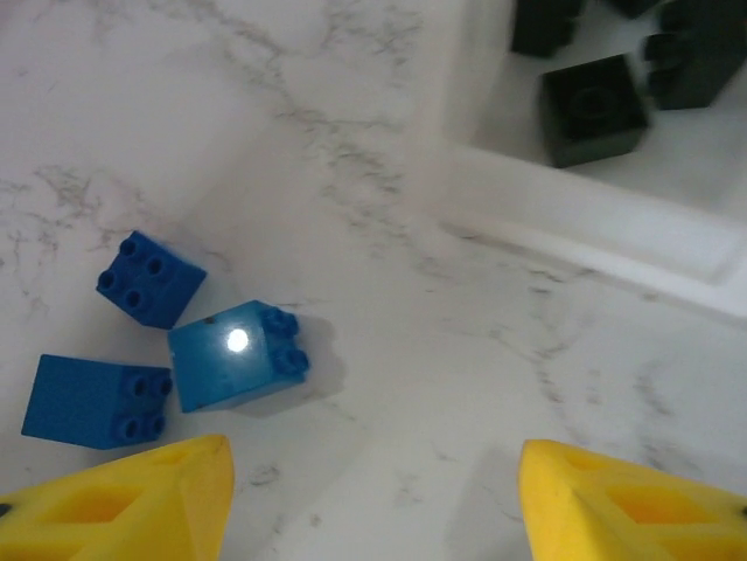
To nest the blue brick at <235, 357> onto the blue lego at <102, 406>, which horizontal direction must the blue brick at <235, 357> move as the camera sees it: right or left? left
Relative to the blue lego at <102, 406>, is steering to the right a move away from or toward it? away from
